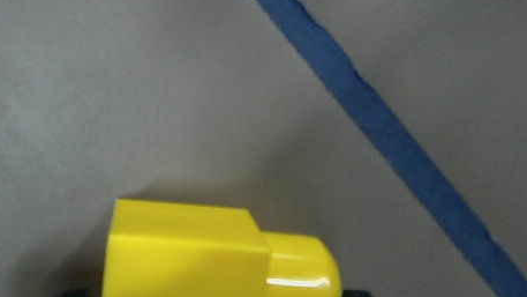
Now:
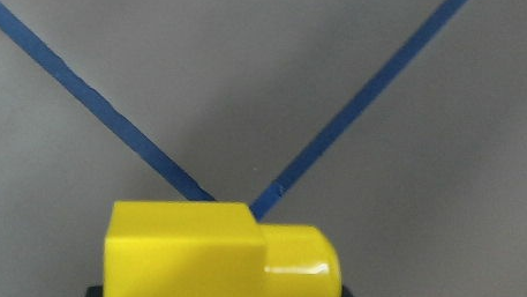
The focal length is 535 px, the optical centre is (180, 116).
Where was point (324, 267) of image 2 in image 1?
moved
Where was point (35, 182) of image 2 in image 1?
[182, 189]
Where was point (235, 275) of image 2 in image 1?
moved
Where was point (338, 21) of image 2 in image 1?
out of view
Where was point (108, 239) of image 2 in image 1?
moved
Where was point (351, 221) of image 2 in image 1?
out of view
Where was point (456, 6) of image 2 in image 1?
out of view
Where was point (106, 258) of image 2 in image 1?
moved
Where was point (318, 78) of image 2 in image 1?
out of view
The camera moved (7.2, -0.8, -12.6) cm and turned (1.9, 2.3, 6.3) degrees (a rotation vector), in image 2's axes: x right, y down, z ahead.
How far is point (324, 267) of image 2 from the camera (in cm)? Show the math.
Match in image 1: it moved, so can't triangulate
Depth by eye ≈ 13.2 cm
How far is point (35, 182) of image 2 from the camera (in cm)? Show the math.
Match in image 1: (182, 189)
Lens distortion: small
Without the rotation = (182, 189) rotated by (-1.9, -2.3, -6.3) degrees = (170, 208)
Parallax in x = 170 - 35 = 135 px
Pixels from centre = 170 - 180 = -10 px
Depth = (focal length * move right - pixels from centre * move ahead) / parallax = (535 * 7.2 - (-10) * (-12.6)) / 135 = (3852 - 126) / 135 = 3726 / 135 = 27.6 cm
